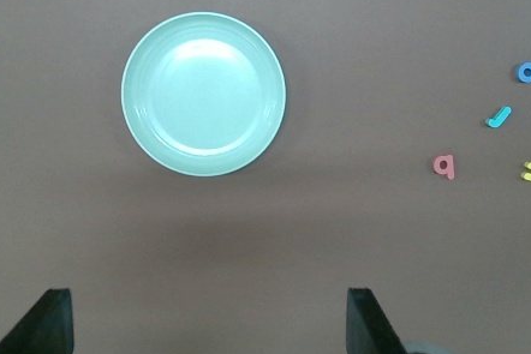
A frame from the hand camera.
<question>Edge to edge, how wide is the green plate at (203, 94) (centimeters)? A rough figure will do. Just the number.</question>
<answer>20</answer>
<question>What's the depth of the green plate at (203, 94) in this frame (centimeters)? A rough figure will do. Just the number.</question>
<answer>58</answer>
